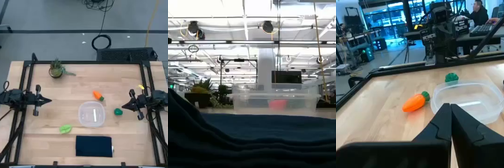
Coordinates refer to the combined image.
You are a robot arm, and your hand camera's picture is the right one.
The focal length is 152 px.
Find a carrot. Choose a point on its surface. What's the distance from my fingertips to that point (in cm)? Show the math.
Where the fingertips would meet: at (452, 111), depth ~ 11.0 cm
Carrot: at (415, 102), depth ~ 43.2 cm
Ahead = object depth - fingertip depth = 43.2 - 11.0 = 32.2 cm
Right of the fingertips ~ -7.4 cm
Down from the fingertips ~ 2.9 cm
Distance = sqrt(ahead**2 + right**2 + down**2) = sqrt(32.2**2 + (-7.4)**2 + 2.9**2) = 33.2 cm
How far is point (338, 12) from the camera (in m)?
3.720
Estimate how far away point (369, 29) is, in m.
4.218
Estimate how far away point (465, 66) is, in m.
0.730
